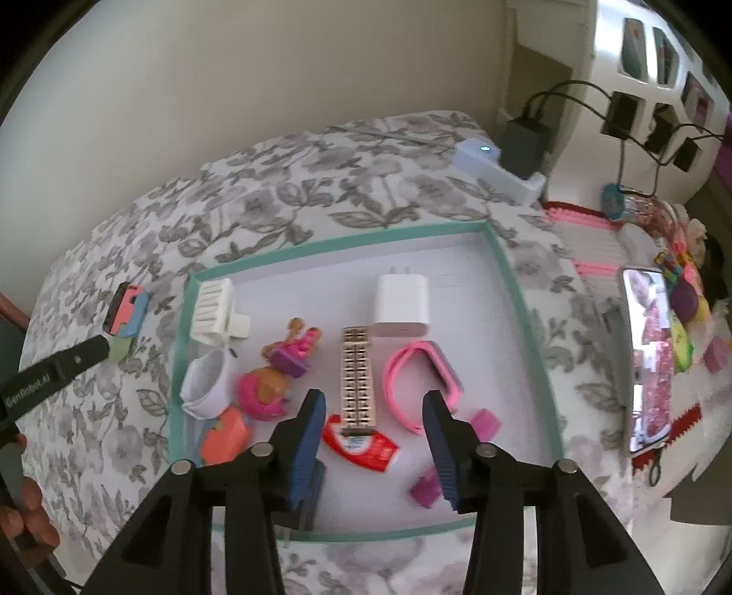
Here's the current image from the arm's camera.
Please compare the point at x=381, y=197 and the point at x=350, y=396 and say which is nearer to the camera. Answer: the point at x=350, y=396
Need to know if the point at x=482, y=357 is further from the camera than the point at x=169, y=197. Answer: no
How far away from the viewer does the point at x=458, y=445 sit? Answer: roughly 3.1 inches
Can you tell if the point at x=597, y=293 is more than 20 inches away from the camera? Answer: no
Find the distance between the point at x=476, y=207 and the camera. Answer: roughly 11.1 inches
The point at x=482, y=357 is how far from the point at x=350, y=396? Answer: roughly 4.2 inches
